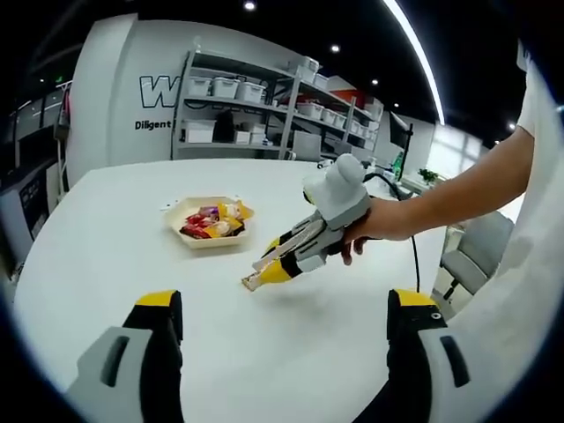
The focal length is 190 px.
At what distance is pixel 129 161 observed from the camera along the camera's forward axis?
177.9cm

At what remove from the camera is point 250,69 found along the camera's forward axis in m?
1.959

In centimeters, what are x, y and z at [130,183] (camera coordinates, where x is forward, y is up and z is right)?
(52.9, 10.7, -59.8)

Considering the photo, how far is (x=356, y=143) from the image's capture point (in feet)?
13.544

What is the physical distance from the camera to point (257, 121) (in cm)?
277.2

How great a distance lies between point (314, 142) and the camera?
110.70 inches

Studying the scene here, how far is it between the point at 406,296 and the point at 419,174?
4.060m

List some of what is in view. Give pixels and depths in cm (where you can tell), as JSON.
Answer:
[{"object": "cream tray", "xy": [176, 220], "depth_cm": 38.5}, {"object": "candy", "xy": [253, 283], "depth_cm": 26.7}, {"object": "cable", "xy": [416, 260]}, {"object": "grey chair", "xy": [476, 251]}]

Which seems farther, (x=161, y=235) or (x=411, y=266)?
(x=411, y=266)

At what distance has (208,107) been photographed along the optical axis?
2207 millimetres

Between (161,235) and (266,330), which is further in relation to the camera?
(161,235)

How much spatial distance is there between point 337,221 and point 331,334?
16.7 cm

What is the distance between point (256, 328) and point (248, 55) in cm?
323.4

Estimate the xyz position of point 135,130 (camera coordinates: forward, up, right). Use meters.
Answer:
(1.682, 1.064, -1.989)

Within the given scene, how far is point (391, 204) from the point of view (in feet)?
0.732

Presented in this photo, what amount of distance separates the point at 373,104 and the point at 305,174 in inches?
179.69

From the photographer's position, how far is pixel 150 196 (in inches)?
18.96

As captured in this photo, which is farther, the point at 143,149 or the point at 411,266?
the point at 143,149
